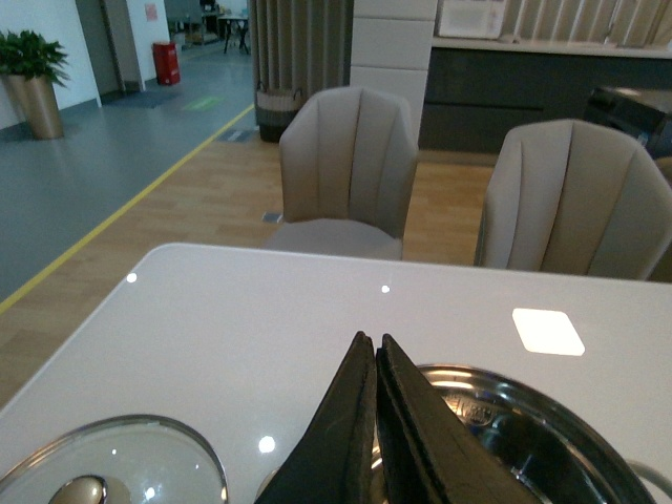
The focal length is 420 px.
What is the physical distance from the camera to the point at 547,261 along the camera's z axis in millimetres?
1216

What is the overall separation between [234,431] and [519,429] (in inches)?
11.78

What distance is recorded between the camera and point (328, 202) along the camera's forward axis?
5.124 feet

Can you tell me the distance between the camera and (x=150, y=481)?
0.418 metres

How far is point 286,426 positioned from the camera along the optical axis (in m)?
0.480

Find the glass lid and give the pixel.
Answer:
(137, 462)

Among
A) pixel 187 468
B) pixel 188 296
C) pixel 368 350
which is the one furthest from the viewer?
pixel 188 296

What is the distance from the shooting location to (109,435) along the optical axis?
458 millimetres

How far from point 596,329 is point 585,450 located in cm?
37.6

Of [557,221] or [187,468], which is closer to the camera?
[187,468]

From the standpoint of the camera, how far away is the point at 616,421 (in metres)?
0.496

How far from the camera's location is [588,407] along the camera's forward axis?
514 millimetres

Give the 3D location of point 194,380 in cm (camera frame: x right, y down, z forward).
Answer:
(-18.1, 15.8, 54.0)

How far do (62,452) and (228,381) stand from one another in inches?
7.34

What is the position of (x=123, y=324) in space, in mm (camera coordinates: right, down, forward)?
(-321, 101, 632)

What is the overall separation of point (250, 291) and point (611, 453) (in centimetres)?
53.9

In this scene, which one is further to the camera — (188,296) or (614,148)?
(614,148)

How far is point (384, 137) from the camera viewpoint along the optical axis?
54.13 inches
